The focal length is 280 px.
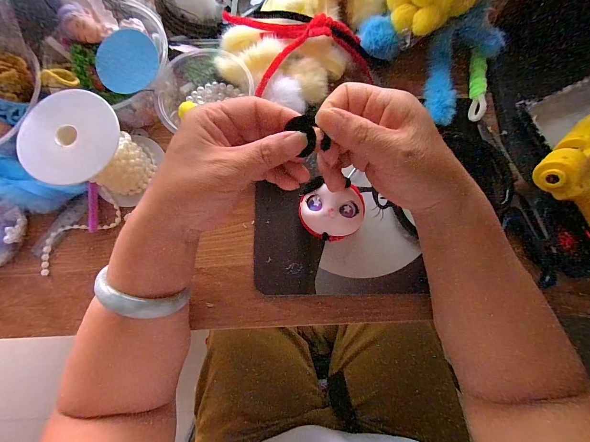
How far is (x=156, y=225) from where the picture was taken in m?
0.188

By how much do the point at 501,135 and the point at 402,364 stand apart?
0.332 metres

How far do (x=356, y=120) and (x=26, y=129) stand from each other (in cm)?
25.8

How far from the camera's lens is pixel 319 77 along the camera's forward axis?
29.2 centimetres

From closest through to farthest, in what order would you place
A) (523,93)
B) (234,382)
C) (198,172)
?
(198,172)
(523,93)
(234,382)

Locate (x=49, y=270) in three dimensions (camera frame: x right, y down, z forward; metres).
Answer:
(-0.253, 0.052, 0.287)

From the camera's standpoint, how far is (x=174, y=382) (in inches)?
10.94

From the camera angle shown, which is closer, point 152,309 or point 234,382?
point 152,309

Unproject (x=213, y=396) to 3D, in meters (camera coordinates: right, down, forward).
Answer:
(-0.133, 0.287, 0.453)

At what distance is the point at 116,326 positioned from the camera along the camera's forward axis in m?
0.204

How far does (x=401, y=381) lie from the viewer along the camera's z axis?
0.405 metres

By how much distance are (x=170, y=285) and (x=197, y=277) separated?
58mm

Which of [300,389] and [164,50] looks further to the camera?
[300,389]

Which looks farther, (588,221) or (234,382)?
(234,382)

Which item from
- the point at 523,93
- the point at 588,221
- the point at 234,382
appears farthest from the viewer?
the point at 234,382

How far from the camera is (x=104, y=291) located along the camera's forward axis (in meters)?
0.204

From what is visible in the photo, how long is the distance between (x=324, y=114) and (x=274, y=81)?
0.411 ft

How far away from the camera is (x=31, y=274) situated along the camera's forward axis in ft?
0.941

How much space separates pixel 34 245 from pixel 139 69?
21.1 cm

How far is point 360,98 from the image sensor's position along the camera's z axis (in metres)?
0.192

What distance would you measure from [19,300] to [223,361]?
0.286 metres

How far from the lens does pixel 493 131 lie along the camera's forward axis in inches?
11.66

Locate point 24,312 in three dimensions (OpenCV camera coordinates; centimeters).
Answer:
(-27.1, 9.2, 27.9)
